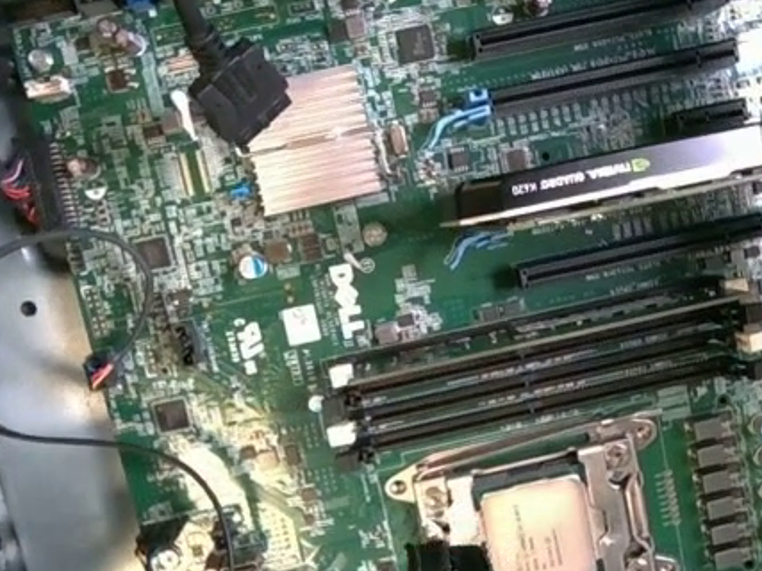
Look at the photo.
### In the image, to move the motherboard at (529,297) to the finned heatsink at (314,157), is the direction down or up?
up

### Horizontal direction for moving the motherboard at (529,297) to the finned heatsink? (left/right)
left

### Would the finned heatsink turn out narrow enough for fingers spreading to 5.3 centimetres? Return a boolean.
true

